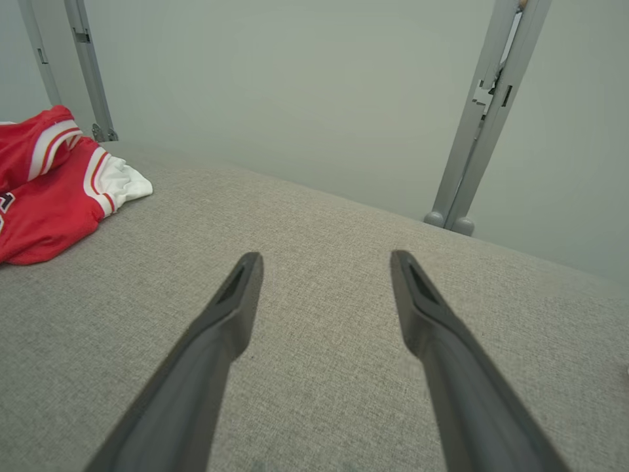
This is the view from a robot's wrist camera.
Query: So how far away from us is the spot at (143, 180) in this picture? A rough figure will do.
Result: Maybe 14 in.
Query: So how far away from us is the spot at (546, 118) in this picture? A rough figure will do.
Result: Maybe 19 in.
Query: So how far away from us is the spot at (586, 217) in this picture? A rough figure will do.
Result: Maybe 21 in.
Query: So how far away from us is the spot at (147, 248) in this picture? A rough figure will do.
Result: Maybe 11 in.
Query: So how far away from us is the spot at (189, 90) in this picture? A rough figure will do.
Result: Maybe 27 in.
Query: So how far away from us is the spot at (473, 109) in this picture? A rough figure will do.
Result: Maybe 20 in.
